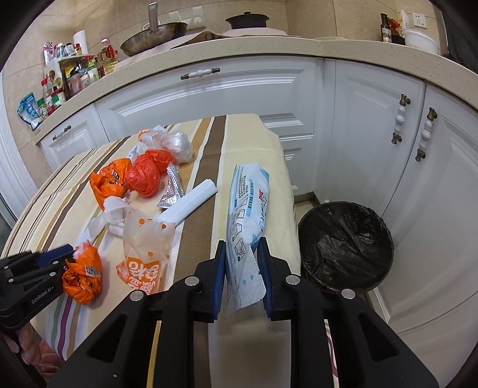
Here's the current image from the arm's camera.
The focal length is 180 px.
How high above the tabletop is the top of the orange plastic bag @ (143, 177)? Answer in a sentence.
Its top is 1.6 inches up.
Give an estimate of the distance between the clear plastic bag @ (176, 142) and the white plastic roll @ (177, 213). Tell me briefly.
Best guess: 4.3 inches.
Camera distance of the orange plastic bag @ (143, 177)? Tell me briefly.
Estimated at 7.5 inches.
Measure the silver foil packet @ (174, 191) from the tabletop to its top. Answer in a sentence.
It stands 1.0 inches high.
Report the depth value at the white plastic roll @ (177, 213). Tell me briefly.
Depth: 6.9 inches.
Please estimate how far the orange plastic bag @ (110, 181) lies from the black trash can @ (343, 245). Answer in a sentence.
It's about 21.7 inches.
